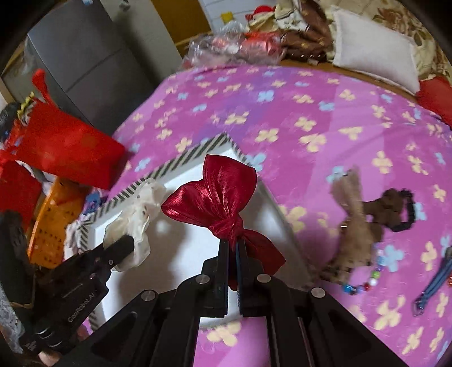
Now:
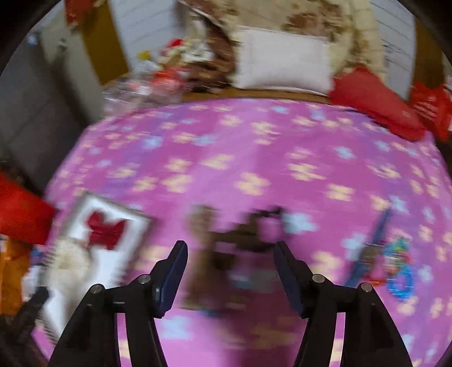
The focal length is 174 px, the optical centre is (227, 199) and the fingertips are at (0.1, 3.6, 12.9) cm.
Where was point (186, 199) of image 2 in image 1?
[321, 160]
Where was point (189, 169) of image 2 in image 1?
[315, 130]
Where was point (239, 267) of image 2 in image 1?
[382, 242]
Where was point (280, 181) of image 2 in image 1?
[401, 167]
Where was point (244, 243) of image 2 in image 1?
[389, 218]
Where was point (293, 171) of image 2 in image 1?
[409, 161]
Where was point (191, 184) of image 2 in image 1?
[324, 145]
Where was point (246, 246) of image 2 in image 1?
[387, 222]
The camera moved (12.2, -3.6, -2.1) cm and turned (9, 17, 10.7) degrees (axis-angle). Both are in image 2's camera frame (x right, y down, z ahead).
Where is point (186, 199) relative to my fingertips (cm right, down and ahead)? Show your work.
Match in image 1: (321, 160)
Lens distortion: too large to triangulate
Estimated depth ≈ 27.5 cm
Right of the camera ≈ -6.6 cm
Down from the camera ≈ -0.1 cm
From the fingertips = (right, down, depth) - fingertips = (-6.6, -0.1, 27.5) - (0.1, 3.6, 12.9) = (-6.7, -3.7, 14.6) cm
Between the fingers? no
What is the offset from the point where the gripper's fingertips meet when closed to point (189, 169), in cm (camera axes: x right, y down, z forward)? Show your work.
Match in image 1: (315, 130)
Lens distortion: too large to triangulate
Estimated depth ≈ 31.1 cm
Right of the camera ≈ -6.9 cm
Down from the camera ≈ -5.5 cm
From the fingertips = (right, down, depth) - fingertips = (-6.9, -5.5, 31.1) - (0.1, 3.6, 12.9) = (-7.0, -9.1, 18.2) cm
Between the fingers? no
